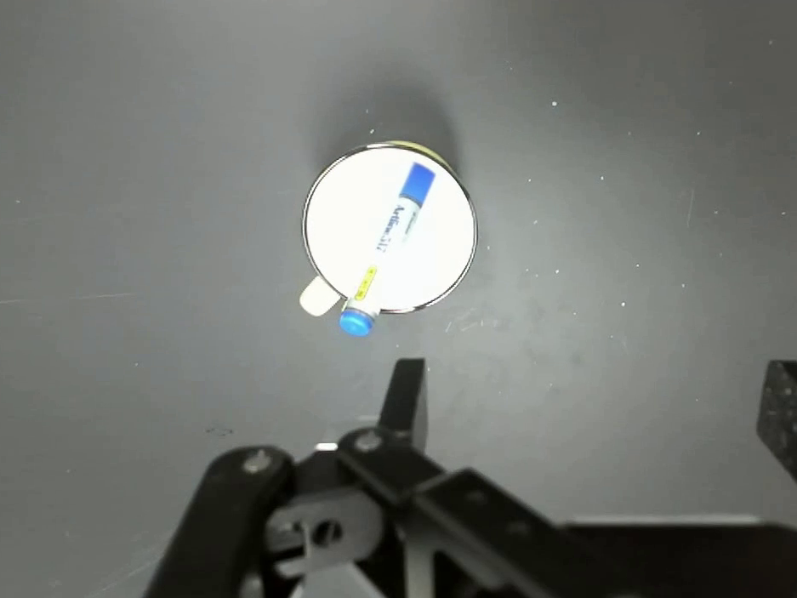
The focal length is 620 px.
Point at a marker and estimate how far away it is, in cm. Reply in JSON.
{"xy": [361, 307], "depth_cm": 33.9}
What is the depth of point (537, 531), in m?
0.085
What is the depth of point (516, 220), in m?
0.435
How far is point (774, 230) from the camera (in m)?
0.450
